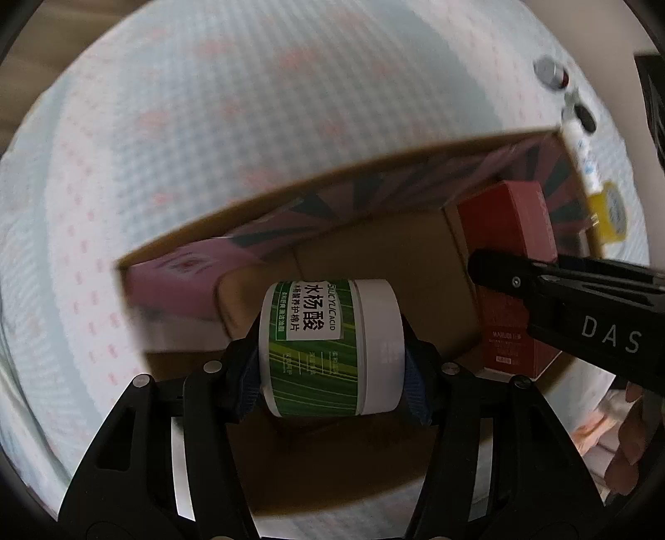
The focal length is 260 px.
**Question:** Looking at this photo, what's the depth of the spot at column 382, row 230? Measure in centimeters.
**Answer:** Around 21.1 centimetres.

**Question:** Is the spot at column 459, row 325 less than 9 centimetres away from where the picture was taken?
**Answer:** No.

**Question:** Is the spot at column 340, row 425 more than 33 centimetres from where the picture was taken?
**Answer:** No.

